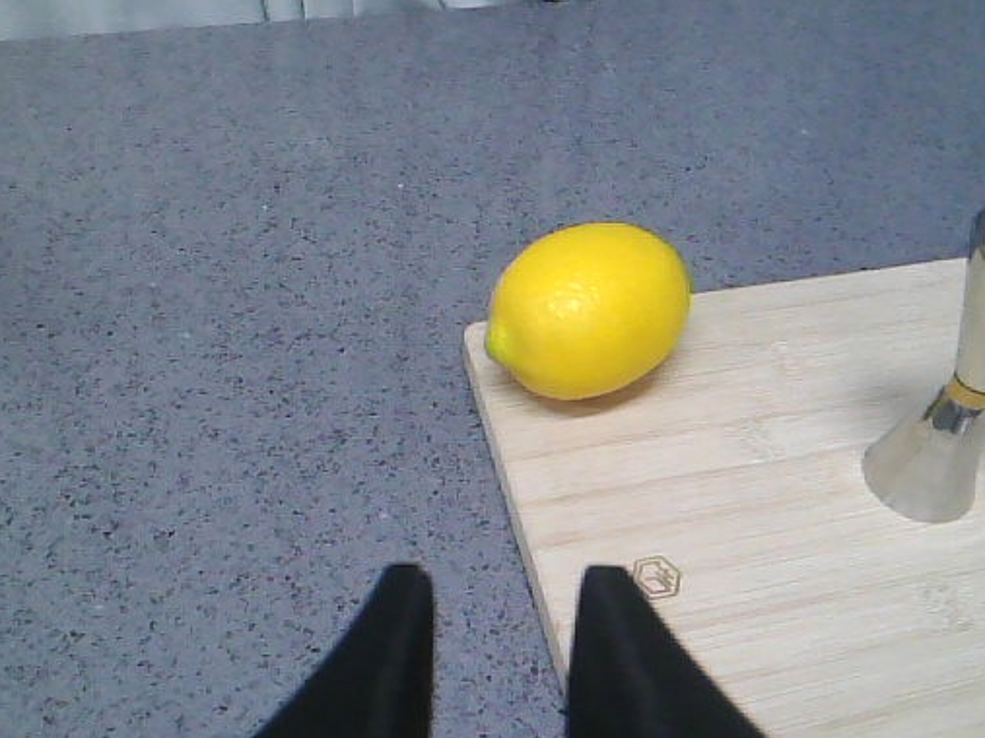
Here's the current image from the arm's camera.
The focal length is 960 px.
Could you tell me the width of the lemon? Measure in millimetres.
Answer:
76
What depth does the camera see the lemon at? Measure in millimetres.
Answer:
351
